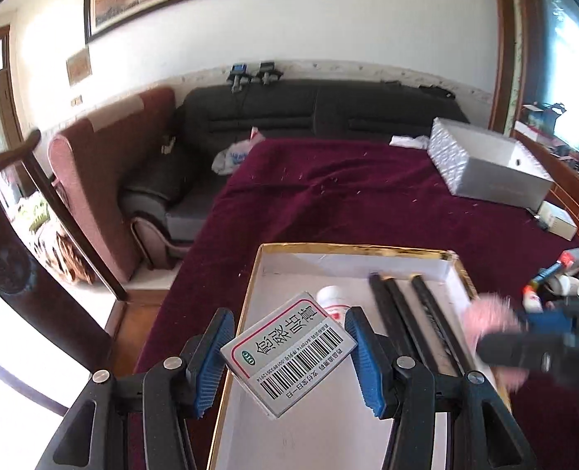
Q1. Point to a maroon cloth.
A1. (348, 194)

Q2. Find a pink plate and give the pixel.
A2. not found

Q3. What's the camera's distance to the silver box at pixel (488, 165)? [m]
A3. 0.345m

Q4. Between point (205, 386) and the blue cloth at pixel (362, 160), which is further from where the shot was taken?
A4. not in frame

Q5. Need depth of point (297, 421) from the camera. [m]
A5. 0.153m

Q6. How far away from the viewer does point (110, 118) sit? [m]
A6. 0.849m

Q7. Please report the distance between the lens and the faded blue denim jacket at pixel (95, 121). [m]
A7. no faded blue denim jacket visible

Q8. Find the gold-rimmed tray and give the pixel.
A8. (255, 276)

